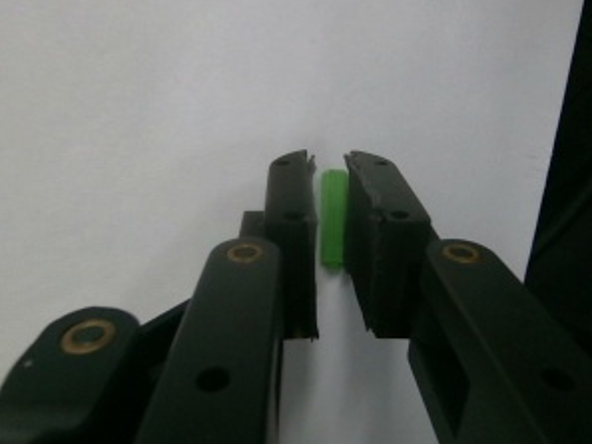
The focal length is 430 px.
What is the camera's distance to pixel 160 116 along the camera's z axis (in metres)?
0.113

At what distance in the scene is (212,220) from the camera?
111 millimetres

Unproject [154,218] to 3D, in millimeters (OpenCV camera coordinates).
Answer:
(-35, -1, 109)

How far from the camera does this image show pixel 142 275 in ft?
0.348

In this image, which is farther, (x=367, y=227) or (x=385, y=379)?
(x=385, y=379)

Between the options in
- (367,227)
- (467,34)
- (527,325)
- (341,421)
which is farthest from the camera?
(467,34)

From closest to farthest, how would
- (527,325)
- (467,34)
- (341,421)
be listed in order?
(527,325)
(341,421)
(467,34)

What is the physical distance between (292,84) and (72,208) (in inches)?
2.57

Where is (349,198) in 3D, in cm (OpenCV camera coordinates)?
(1.3, -0.6, 10.2)

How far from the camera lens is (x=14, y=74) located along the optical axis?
11.0 cm

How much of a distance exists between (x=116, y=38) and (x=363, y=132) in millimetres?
70

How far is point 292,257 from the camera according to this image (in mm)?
84

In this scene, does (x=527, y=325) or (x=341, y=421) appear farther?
(x=341, y=421)

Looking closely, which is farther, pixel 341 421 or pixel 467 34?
pixel 467 34

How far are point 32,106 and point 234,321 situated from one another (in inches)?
3.38

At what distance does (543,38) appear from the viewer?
136mm

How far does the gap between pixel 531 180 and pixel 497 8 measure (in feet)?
0.183

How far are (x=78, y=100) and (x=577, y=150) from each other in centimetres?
15.9

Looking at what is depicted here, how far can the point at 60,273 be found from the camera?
104mm

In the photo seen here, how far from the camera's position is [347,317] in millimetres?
112

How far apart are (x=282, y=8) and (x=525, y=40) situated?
0.077 meters

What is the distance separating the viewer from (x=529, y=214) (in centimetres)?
12.5

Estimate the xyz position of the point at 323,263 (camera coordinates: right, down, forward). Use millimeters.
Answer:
(7, 10, 106)
